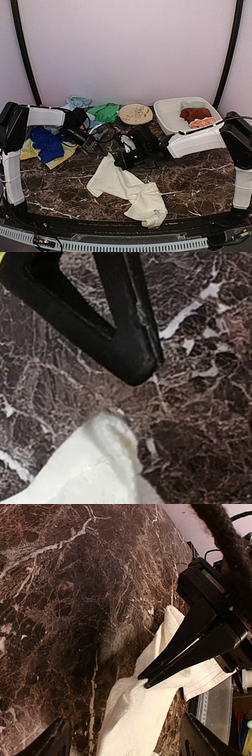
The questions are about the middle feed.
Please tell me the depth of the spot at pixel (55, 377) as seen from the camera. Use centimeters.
It's about 20.5 centimeters away.
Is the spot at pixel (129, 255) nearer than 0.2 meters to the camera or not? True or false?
true
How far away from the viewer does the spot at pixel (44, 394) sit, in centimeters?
About 20.5 centimeters.
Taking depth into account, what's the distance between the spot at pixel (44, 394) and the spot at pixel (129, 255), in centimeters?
approx 11.7 centimeters
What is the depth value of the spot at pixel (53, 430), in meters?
I'd say 0.193 meters.
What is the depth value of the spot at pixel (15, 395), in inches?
Maybe 8.5 inches.
